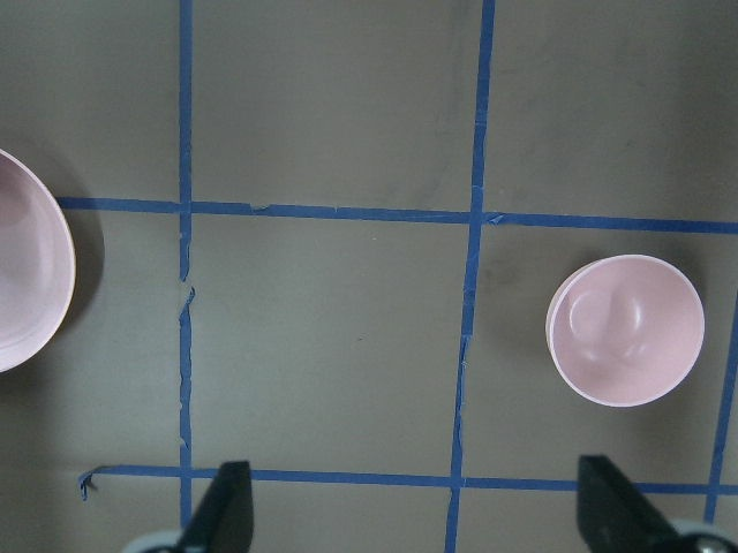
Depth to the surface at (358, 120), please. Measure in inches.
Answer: Close to 17.0 in.
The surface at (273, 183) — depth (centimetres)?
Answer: Looks like 43.9 cm.
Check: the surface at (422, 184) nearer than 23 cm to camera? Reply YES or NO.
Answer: NO
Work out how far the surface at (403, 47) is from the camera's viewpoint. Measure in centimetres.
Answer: Approximately 42.4 cm.
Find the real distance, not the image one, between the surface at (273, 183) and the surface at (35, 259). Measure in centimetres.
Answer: My estimate is 20.9 cm.
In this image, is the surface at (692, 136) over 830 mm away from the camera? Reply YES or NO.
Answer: NO
